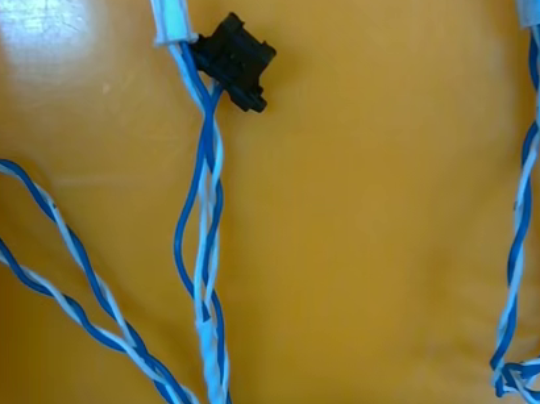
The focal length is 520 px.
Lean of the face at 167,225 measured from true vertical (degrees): 90
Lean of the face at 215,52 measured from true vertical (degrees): 89
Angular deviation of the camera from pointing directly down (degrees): 15
